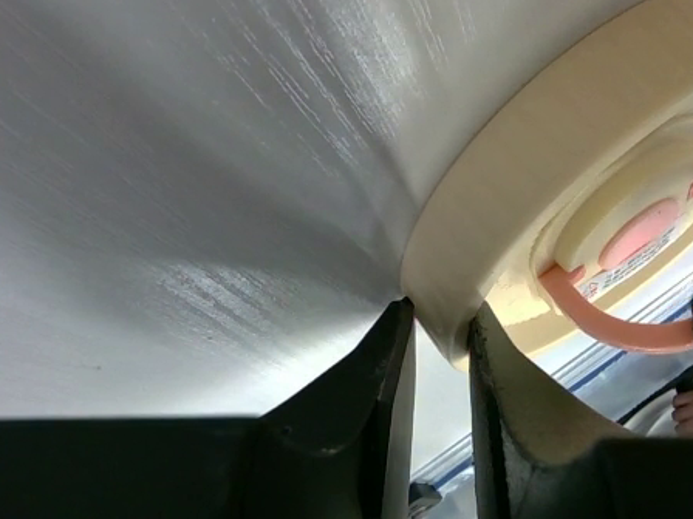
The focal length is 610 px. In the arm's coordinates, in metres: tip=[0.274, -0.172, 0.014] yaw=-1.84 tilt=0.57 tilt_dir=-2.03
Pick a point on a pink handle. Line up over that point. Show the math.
Pink handle: at (633, 335)
Where the gripper would land: (428, 300)
Gap right in the image ≈ 0.036 m
Gap up in the image ≈ 0.000 m
Image right, in the arm's axes = (cos(yaw), sin(yaw)) = (cos(-1.84), sin(-1.84)) = (-0.266, -0.964)
Image up, in the arm's axes = (-sin(yaw), cos(yaw)) = (0.964, -0.266)
Move = gap right * image right + gap up * image up = 0.036 * (-0.266, -0.964) + 0.000 * (0.964, -0.266) = (-0.010, -0.035) m
Goal = tip + move = (0.274, -0.172) + (-0.010, -0.035) = (0.264, -0.207) m
Length of the move = sqrt((-0.010)^2 + (-0.035)^2) = 0.036 m
Lined up before moving (within 0.02 m)? 0.036 >= 0.02, so no
